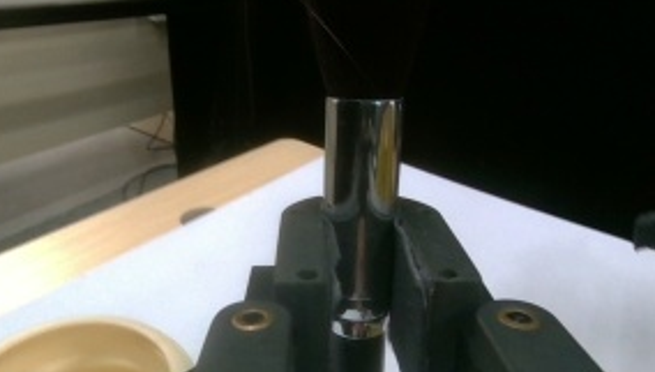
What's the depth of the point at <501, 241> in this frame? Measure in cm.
51 cm.
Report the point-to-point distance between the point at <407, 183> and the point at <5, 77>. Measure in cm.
124 cm.
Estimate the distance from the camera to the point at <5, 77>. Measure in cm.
132 cm.
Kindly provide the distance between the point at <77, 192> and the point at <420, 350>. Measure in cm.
185 cm.
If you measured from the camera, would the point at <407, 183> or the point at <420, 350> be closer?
The point at <420, 350>.
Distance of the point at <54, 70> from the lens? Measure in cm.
144 cm.
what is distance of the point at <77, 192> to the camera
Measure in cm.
170 cm.
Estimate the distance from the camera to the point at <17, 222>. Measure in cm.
151 cm.
